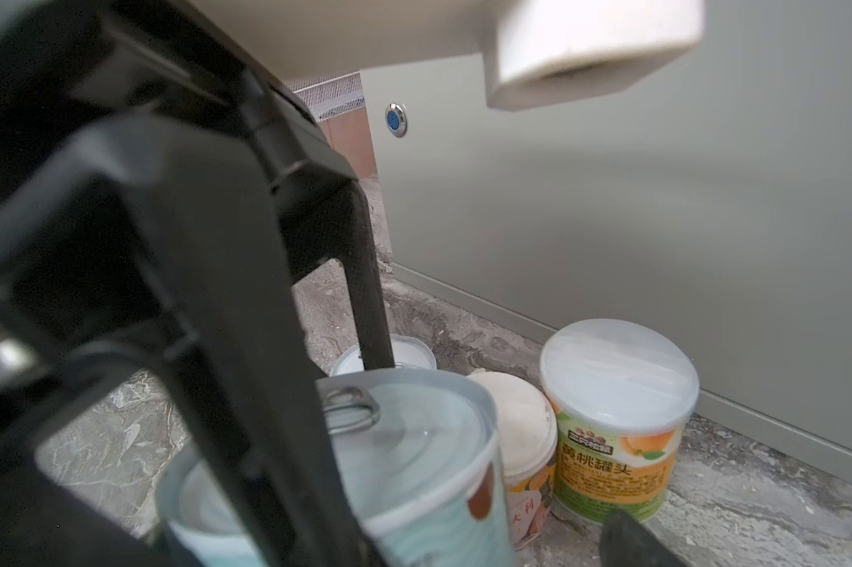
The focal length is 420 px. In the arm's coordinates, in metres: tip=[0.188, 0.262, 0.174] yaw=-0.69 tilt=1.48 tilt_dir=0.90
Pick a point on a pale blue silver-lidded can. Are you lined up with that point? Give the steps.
Pale blue silver-lidded can: pixel (417, 459)
Spot straight below the gripper: below the picture
Offset right in the picture ≈ 0.009 m
Offset up in the picture ≈ 0.001 m
Picture right, in the arm's axes = (cos(yaw), sin(yaw)) = (cos(-0.69), sin(-0.69)) = (0.771, -0.637)
Picture up, in the arm's axes = (-sin(yaw), cos(yaw)) = (0.637, 0.771)
Move = offset right × picture right + offset up × picture up = 0.009 × (0.771, -0.637) + 0.001 × (0.637, 0.771) = (0.008, -0.005) m
Target = tip + move = (0.188, 0.262) + (0.008, -0.005) = (0.196, 0.257) m
Distance to move = √(0.008² + (-0.005)²) = 0.009 m
Lined up (within 0.02 m)? 0.009 < 0.02, so yes
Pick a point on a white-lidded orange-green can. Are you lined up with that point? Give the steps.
White-lidded orange-green can: pixel (616, 375)
Spot straight below the gripper: below the picture
Offset right in the picture ≈ 0.105 m
Offset up in the picture ≈ 0.107 m
Picture right, in the arm's axes = (cos(yaw), sin(yaw)) = (cos(-0.69), sin(-0.69)) = (0.771, -0.637)
Picture up, in the arm's axes = (-sin(yaw), cos(yaw)) = (0.637, 0.771)
Move = offset right × picture right + offset up × picture up = 0.105 × (0.771, -0.637) + 0.107 × (0.637, 0.771) = (0.149, 0.016) m
Target = tip + move = (0.188, 0.262) + (0.149, 0.016) = (0.337, 0.278) m
Distance to move = √(0.149² + 0.016²) = 0.150 m
Lined up (within 0.02 m)? 0.150 ≥ 0.02, so no
